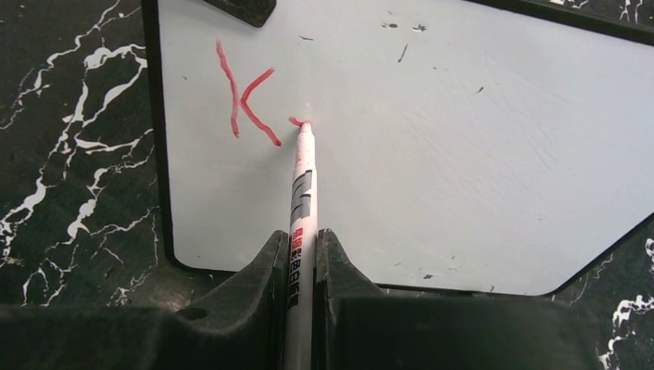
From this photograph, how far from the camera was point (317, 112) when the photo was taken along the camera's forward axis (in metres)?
0.185

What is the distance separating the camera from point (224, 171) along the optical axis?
0.208 m

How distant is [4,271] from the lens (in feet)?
0.868

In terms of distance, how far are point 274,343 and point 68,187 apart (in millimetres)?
255

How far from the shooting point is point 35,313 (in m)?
0.033

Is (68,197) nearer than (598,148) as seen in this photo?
No

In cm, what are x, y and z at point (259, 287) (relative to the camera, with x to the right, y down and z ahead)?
(-1.5, 2.3, 9.1)

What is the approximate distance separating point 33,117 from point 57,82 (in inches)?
1.16

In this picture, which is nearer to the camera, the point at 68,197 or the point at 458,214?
the point at 458,214

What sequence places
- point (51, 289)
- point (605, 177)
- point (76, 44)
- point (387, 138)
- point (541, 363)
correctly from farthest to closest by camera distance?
point (76, 44), point (51, 289), point (605, 177), point (387, 138), point (541, 363)

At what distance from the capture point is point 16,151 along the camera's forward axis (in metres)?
0.275

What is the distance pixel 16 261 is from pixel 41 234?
23 mm

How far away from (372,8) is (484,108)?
73 millimetres

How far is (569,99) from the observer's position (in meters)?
0.185

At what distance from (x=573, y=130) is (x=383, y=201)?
102 millimetres

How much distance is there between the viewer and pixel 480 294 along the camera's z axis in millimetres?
315

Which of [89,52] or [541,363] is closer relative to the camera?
[541,363]

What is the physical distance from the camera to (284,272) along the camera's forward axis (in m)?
0.115

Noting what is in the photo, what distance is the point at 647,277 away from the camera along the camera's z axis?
38.7 cm

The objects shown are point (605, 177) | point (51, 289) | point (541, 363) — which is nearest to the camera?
point (541, 363)

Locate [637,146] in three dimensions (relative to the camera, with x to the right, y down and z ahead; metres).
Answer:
(0.161, -0.020, 0.207)

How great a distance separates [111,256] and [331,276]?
241mm

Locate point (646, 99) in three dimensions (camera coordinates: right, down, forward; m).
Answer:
(0.148, -0.040, 0.186)
